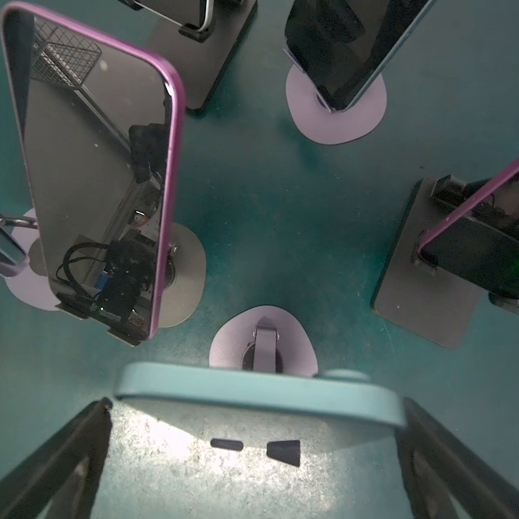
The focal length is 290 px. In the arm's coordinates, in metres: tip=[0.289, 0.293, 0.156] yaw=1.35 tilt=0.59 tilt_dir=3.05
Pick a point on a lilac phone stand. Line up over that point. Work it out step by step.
Lilac phone stand: pixel (262, 341)
Where the gripper would land: (264, 342)
Error right in the picture ≈ -0.001 m
Error up in the picture ≈ 0.001 m
Picture right, in the arm's axes = (cos(yaw), sin(yaw)) = (cos(1.35), sin(1.35)) = (0.219, 0.976)
Picture up, in the arm's axes = (-sin(yaw), cos(yaw)) = (-0.976, 0.219)
Move = error right × picture right + error up × picture up = -0.001 × (0.219, 0.976) + 0.001 × (-0.976, 0.219) = (-0.001, -0.001) m
Target = tip + move = (0.289, 0.293) + (-0.001, -0.001) = (0.288, 0.292) m
Distance to move = √((-0.001)² + (-0.001)²) = 0.001 m
Lined up to begin with (within 0.02 m)? 0.001 < 0.02, so yes
